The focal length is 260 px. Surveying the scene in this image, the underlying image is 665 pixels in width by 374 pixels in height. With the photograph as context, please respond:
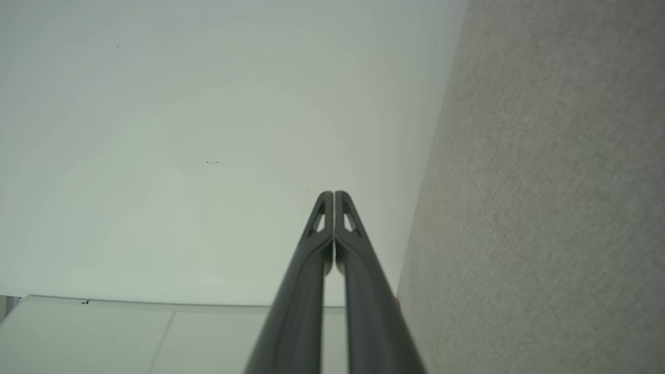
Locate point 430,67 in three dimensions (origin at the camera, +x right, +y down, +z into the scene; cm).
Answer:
(19.6, -23.2, 49.5)

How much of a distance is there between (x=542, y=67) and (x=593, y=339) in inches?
6.61

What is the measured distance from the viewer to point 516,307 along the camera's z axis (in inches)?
7.42

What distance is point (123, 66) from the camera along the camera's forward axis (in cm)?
49.5

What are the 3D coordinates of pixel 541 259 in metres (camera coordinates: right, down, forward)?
(0.141, 0.050, 0.165)

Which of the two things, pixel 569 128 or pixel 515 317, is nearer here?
pixel 569 128

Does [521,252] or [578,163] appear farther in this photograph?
[521,252]

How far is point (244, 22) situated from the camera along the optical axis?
46.2 cm

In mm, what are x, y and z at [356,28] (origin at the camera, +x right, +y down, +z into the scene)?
(48, -292, 468)

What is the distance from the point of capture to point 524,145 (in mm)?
180

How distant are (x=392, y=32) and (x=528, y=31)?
34.3cm

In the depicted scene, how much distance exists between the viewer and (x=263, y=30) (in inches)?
18.43

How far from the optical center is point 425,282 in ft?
1.27

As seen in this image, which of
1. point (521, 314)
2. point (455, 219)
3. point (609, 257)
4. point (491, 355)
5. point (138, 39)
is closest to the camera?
point (609, 257)

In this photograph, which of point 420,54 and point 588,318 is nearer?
point 588,318

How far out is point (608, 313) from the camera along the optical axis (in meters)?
0.12

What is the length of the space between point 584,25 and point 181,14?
0.58 m

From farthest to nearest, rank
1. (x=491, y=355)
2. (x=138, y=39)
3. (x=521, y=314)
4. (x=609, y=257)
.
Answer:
(x=138, y=39) > (x=491, y=355) > (x=521, y=314) > (x=609, y=257)

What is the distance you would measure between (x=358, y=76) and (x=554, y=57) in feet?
1.26

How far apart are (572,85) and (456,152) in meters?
0.14

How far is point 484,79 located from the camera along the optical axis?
23.1 cm

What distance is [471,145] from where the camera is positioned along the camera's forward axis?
0.25 m
